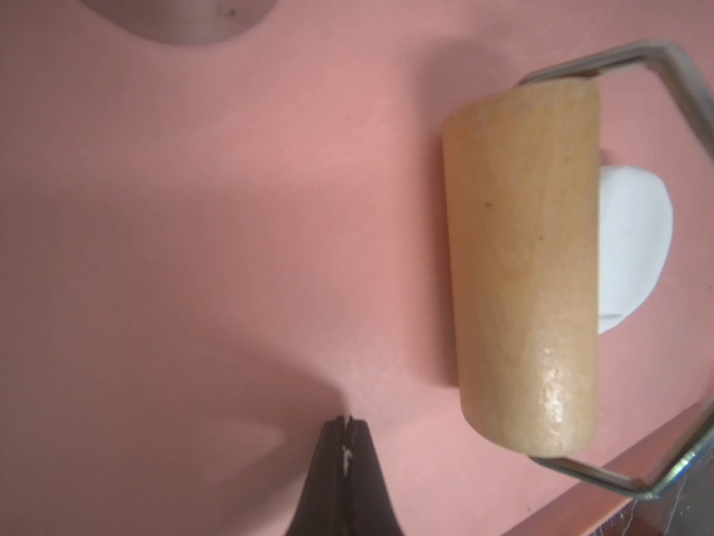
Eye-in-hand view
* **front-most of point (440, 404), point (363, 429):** Point (363, 429).
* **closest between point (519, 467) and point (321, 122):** Point (321, 122).
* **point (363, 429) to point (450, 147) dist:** 8.1 cm.
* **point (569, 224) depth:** 7.9 cm.
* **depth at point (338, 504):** 7.2 cm.
